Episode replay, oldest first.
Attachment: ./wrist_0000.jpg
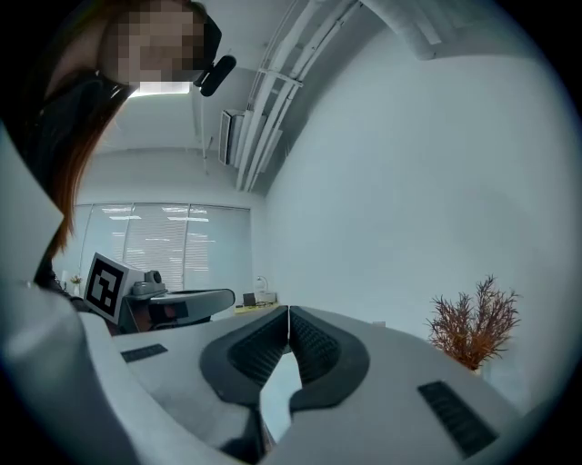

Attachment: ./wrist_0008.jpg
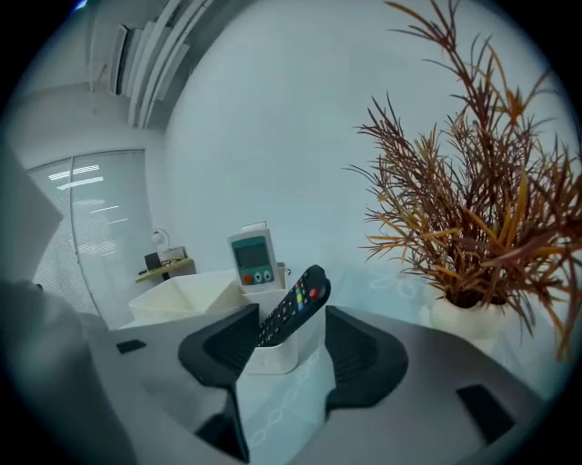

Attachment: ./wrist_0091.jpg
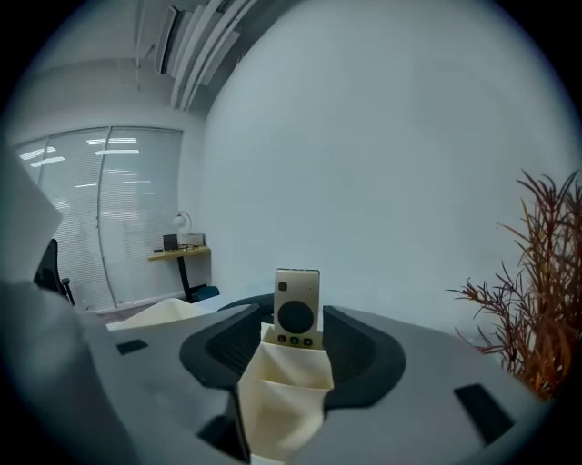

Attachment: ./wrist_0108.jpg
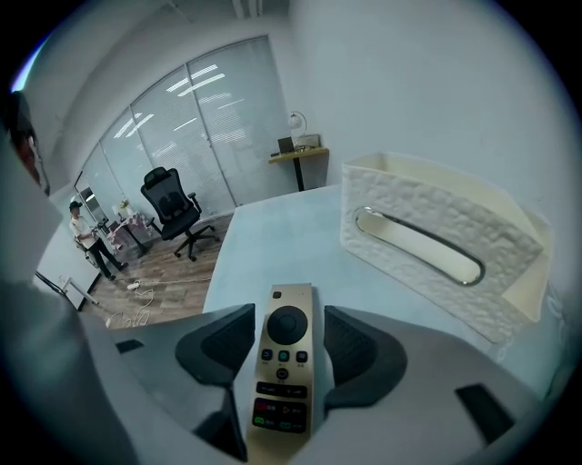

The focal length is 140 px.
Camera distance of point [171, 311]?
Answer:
0.96m
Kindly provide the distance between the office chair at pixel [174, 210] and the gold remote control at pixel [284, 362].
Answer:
2.07m
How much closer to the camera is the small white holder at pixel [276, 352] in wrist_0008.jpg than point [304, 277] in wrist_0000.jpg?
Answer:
1.13m
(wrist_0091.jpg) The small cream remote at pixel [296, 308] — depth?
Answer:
0.12m
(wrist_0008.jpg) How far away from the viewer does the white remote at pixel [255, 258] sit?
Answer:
0.17m
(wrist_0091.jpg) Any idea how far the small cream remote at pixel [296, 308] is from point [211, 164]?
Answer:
1.44m
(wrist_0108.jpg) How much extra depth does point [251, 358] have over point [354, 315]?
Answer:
0.03m
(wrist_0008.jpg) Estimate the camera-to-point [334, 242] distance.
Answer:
0.38m
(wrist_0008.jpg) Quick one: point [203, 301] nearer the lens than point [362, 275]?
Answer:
yep
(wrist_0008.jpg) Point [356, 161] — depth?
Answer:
0.29m
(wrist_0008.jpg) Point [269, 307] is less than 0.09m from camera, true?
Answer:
nope
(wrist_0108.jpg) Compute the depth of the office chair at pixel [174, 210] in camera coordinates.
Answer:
1.43m
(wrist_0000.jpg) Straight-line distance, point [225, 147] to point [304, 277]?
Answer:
2.05m
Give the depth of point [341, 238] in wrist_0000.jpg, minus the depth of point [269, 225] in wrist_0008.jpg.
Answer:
0.35m
